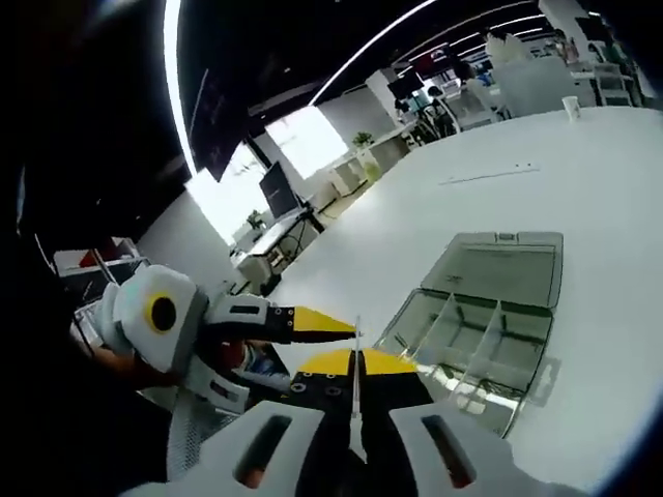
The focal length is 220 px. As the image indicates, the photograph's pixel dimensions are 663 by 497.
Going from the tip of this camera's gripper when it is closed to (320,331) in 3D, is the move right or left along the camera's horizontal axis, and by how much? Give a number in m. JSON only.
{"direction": "left", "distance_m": 0.031}

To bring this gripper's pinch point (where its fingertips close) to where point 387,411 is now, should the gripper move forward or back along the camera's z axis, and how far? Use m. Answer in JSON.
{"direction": "back", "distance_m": 0.075}

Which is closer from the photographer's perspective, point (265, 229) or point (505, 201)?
point (505, 201)

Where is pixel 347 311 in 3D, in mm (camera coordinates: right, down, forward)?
(-2, 107, 376)

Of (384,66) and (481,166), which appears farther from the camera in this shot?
(384,66)

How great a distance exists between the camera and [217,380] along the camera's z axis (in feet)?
0.369

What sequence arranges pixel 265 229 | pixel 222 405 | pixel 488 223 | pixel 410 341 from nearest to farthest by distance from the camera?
pixel 222 405, pixel 410 341, pixel 488 223, pixel 265 229

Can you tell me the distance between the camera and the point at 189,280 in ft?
0.430

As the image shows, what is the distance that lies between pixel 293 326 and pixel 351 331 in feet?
0.134

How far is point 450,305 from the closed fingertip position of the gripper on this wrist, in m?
0.113

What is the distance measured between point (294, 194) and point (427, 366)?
0.806 metres

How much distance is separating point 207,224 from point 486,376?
481.6cm

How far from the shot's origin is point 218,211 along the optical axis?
3.912 meters

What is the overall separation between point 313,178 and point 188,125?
3.192m

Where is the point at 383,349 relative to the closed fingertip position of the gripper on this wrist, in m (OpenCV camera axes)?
(0.027, 0.053, 0.092)

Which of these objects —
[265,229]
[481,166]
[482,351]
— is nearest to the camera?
[482,351]

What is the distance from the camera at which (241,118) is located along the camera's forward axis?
24.15 inches

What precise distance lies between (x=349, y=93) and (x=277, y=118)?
2.331 m

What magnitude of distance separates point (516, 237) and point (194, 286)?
1.130 ft

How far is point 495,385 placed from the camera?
136 millimetres

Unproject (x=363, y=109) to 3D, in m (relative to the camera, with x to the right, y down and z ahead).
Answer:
(0.409, -4.115, 5.376)

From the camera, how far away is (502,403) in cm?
11.7

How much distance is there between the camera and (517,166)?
1.227 feet

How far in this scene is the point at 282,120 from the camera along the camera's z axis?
453.5 cm

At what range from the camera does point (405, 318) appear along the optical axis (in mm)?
236

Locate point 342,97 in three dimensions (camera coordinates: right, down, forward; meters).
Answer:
(-0.189, -4.361, 5.113)

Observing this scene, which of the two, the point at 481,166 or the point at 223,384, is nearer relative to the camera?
the point at 223,384
